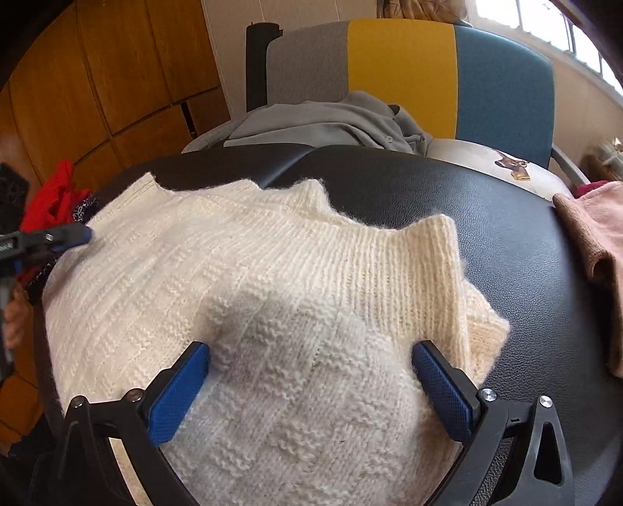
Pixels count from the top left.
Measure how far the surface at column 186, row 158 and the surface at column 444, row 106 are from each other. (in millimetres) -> 755 millimetres
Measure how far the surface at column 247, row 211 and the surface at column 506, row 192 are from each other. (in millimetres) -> 316 millimetres
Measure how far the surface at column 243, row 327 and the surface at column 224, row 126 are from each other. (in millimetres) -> 845 millimetres
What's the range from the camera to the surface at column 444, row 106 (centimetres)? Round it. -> 53 centimetres
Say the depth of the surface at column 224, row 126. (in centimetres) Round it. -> 70 centimetres
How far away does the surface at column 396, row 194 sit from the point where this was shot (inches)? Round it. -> 9 inches
